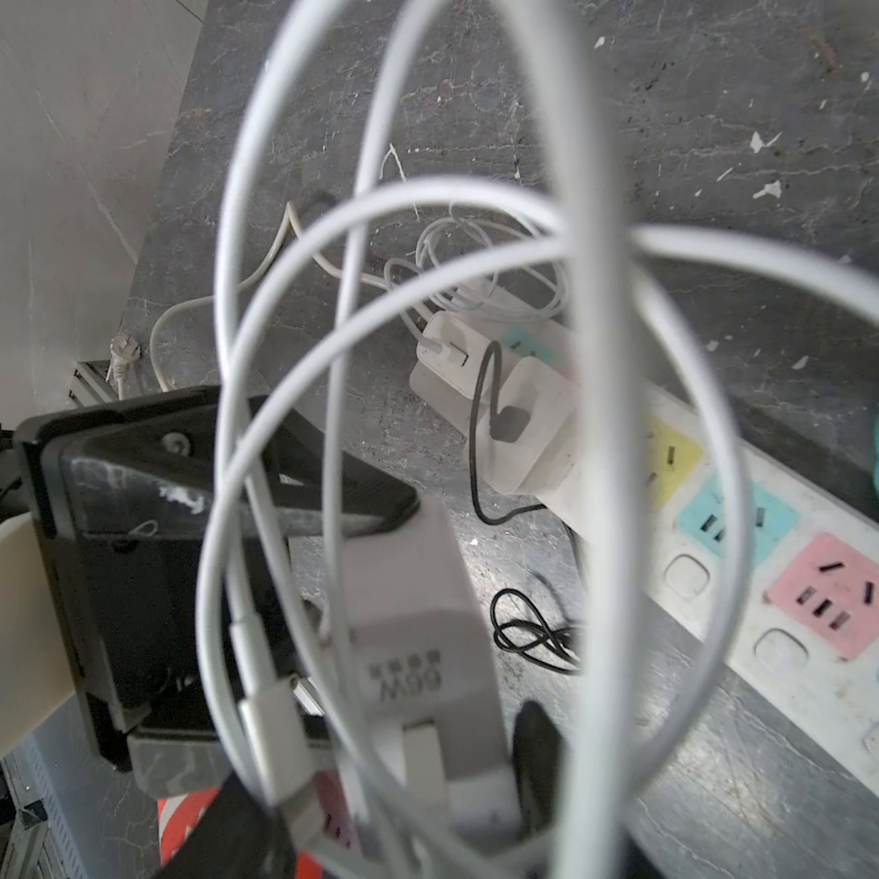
Find the gripper displacement, left-right and up-down in the camera view, that aligns it with the white plug located at [415, 609]. right 0.2 centimeters; up 2.1 centimeters
If the hand keeps moving straight where it points, how far until the fingertips are level with the white plug located at [415, 609]? 0.5 centimeters
